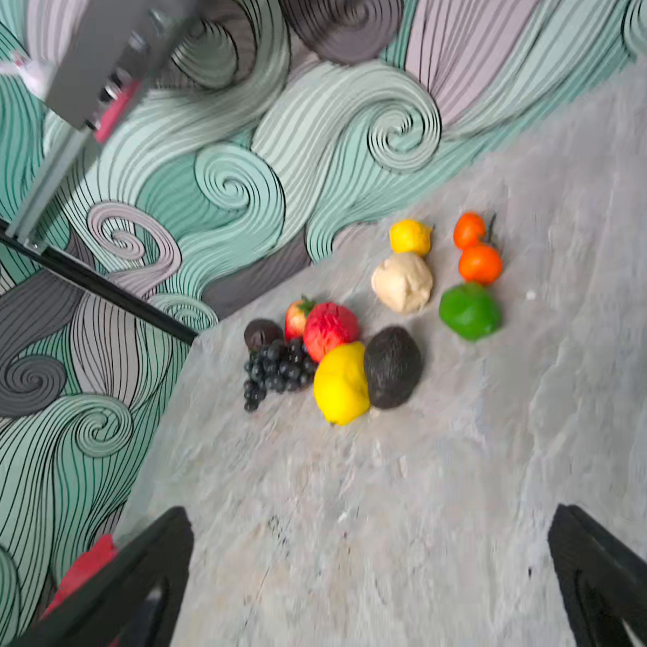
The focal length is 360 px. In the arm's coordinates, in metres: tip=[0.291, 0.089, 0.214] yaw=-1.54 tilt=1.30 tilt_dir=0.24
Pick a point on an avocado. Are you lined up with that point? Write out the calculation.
Avocado: at (393, 362)
Where the gripper would land if lowered vertically: (578, 616)
Offset right in the picture ~ -0.086 m
Offset up in the picture ~ 0.188 m
Picture right, in the arm's axes = (cos(yaw), sin(yaw)) = (cos(-1.54), sin(-1.54)) = (0.031, -1.000)
Picture up, in the arm's axes = (-sin(yaw), cos(yaw)) = (1.000, 0.031)
Move = offset right * picture right + offset up * picture up = -0.086 * (0.031, -1.000) + 0.188 * (1.000, 0.031) = (0.185, 0.092) m
Target = tip + move = (0.291, 0.089) + (0.185, 0.092) = (0.476, 0.181) m
Distance to move = sqrt(0.185**2 + 0.092**2) = 0.207 m
Lined up (within 0.02 m)? 0.207 >= 0.02, so no
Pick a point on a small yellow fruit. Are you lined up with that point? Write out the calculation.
Small yellow fruit: at (339, 385)
Where the gripper would land if lowered vertically: (578, 616)
Offset right in the picture ~ -0.152 m
Offset up in the picture ~ 0.189 m
Picture right, in the arm's axes = (cos(yaw), sin(yaw)) = (cos(-1.54), sin(-1.54)) = (0.031, -1.000)
Picture up, in the arm's axes = (-sin(yaw), cos(yaw)) = (1.000, 0.031)
Move = offset right * picture right + offset up * picture up = -0.152 * (0.031, -1.000) + 0.189 * (1.000, 0.031) = (0.184, 0.158) m
Target = tip + move = (0.291, 0.089) + (0.184, 0.158) = (0.475, 0.247) m
Distance to move = sqrt(0.184**2 + 0.158**2) = 0.243 m
Lined up (within 0.02 m)? 0.243 >= 0.02, so no
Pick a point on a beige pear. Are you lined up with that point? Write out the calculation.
Beige pear: at (404, 281)
Where the gripper would land if lowered vertically: (578, 616)
Offset right in the picture ~ -0.061 m
Offset up in the picture ~ 0.277 m
Picture right, in the arm's axes = (cos(yaw), sin(yaw)) = (cos(-1.54), sin(-1.54)) = (0.031, -1.000)
Picture up, in the arm's axes = (-sin(yaw), cos(yaw)) = (1.000, 0.031)
Move = offset right * picture right + offset up * picture up = -0.061 * (0.031, -1.000) + 0.277 * (1.000, 0.031) = (0.275, 0.070) m
Target = tip + move = (0.291, 0.089) + (0.275, 0.070) = (0.566, 0.159) m
Distance to move = sqrt(0.275**2 + 0.070**2) = 0.284 m
Lined up (within 0.02 m)? 0.284 >= 0.02, so no
